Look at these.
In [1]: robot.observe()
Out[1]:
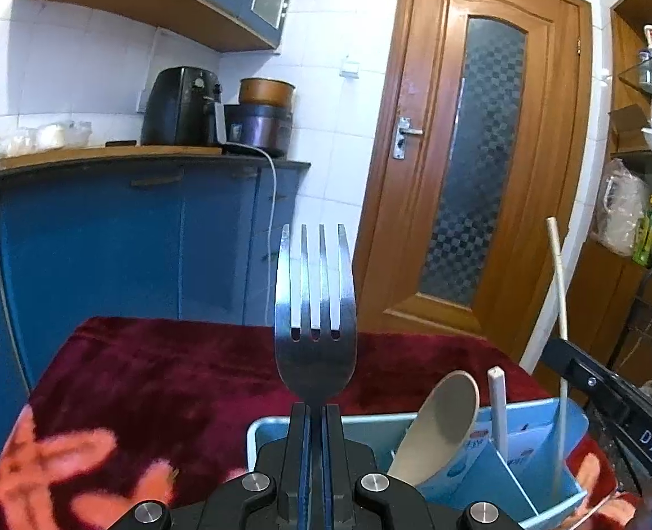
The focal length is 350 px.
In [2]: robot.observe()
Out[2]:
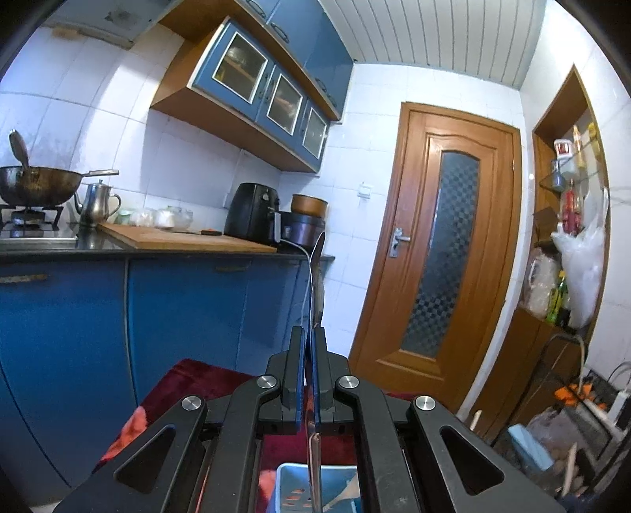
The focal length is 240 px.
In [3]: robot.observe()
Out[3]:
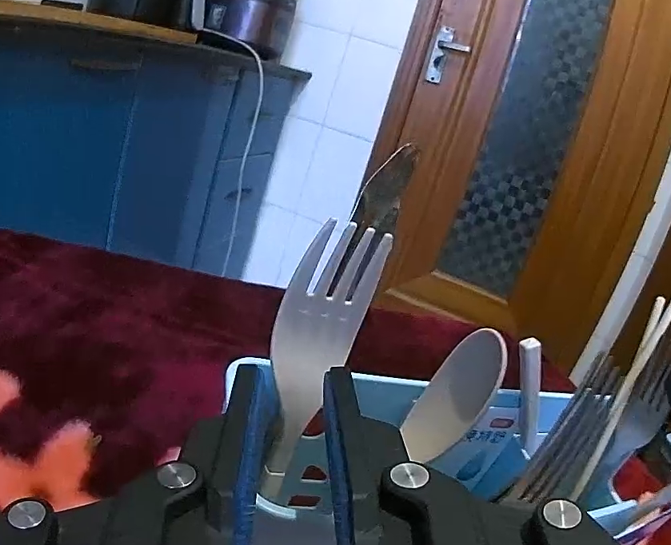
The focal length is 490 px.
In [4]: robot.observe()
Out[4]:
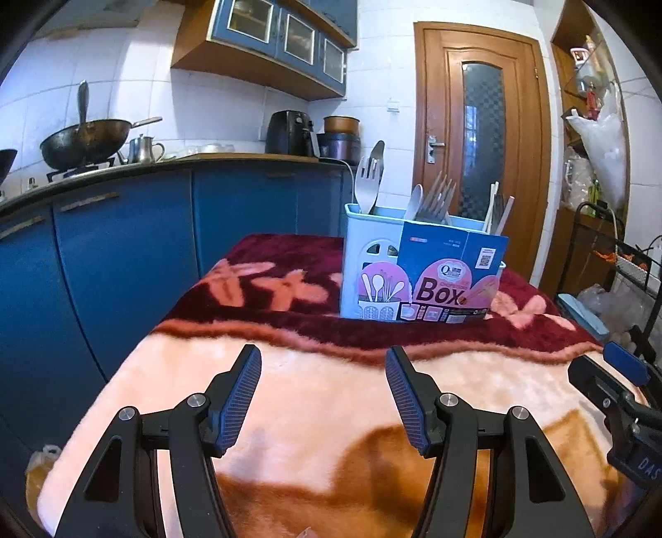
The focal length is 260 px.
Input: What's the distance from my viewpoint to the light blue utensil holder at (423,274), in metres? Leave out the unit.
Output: 0.234
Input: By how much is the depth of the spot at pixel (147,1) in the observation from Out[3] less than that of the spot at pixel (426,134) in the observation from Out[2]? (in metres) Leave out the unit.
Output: 0.353
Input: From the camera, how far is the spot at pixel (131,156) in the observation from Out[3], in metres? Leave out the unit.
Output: 0.824
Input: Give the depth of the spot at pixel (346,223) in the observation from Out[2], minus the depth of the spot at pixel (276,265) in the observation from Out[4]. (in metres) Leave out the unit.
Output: 1.124
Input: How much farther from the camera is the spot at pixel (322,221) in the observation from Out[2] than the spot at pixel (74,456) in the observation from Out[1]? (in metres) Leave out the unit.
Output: 1.267
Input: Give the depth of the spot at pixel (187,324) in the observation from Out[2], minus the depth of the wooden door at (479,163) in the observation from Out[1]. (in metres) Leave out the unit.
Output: -0.635
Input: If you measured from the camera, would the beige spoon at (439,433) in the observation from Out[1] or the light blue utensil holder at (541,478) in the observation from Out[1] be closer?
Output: beige spoon
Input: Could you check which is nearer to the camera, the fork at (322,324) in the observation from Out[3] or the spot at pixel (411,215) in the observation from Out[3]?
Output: fork at (322,324) in the observation from Out[3]
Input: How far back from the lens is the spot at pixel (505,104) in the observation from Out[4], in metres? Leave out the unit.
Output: 0.935
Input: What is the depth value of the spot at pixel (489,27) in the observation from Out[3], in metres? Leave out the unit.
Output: 1.264
